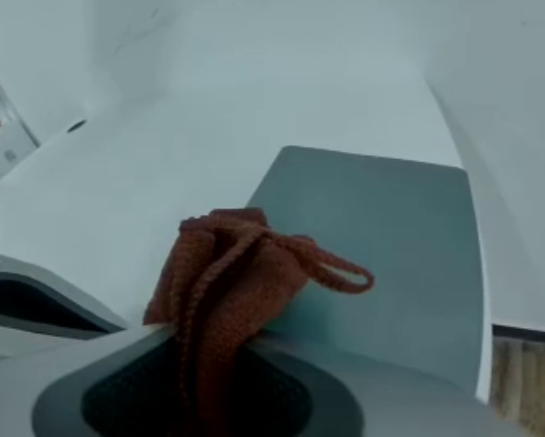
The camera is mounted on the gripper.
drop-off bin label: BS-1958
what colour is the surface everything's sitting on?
White
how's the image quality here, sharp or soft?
It's a bit soft and blurry, with a cool, bluish tint.
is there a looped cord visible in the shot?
Yes, a cord loop sticks out to the right of the bunched fabric.
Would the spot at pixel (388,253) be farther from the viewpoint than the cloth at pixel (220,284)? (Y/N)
Y
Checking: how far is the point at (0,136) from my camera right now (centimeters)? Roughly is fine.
72cm
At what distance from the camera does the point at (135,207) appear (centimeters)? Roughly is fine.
23cm
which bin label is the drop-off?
BS-1958
